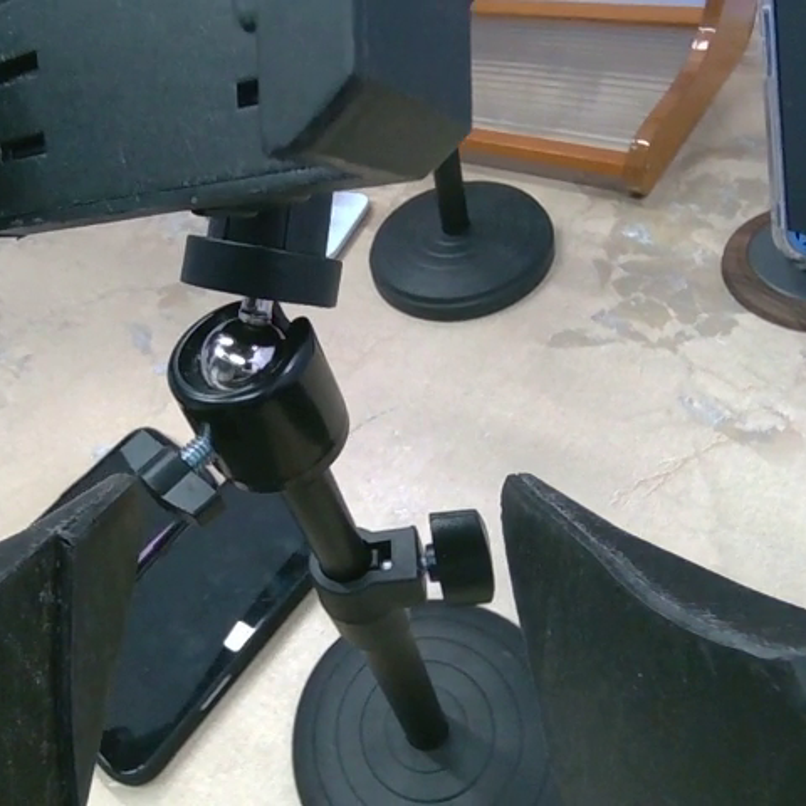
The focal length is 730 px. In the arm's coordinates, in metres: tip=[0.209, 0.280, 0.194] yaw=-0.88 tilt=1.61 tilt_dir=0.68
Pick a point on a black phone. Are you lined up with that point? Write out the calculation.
Black phone: pixel (224, 571)
Going straight down, the gripper lands at: (321, 489)
Error right in the image ≈ -0.100 m
Error up in the image ≈ 0.086 m, after correcting for the viewing angle (in raw pixels, the point is below the landing spot)
Image right, in the arm's axes = (cos(yaw), sin(yaw)) = (cos(-0.88), sin(-0.88)) = (0.637, -0.771)
Image up, in the arm's axes = (-sin(yaw), cos(yaw)) = (0.771, 0.637)
Move = error right × image right + error up × image up = -0.100 × (0.637, -0.771) + 0.086 × (0.771, 0.637) = (0.003, 0.132) m
New position = tip + move = (0.209, 0.280) + (0.003, 0.132) = (0.212, 0.412) m
Length of the move = √(0.003² + 0.132²) = 0.132 m
Lined up (within 0.02 m)? 0.132 ≥ 0.02, so no
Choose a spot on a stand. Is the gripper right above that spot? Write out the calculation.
Stand: pixel (460, 252)
Going straight down, the gripper lands at: (321, 489)
Error right in the image ≈ 0.037 m
Error up in the image ≈ 0.268 m
Image right, in the arm's axes = (cos(yaw), sin(yaw)) = (cos(-0.88), sin(-0.88)) = (0.637, -0.771)
Image up, in the arm's axes = (-sin(yaw), cos(yaw)) = (0.771, 0.637)
Move = error right × image right + error up × image up = 0.037 × (0.637, -0.771) + 0.268 × (0.771, 0.637) = (0.230, 0.142) m
New position = tip + move = (0.209, 0.280) + (0.230, 0.142) = (0.439, 0.422) m
Length of the move = √(0.230² + 0.142²) = 0.270 m
Lined up (within 0.02 m)? 0.270 ≥ 0.02, so no
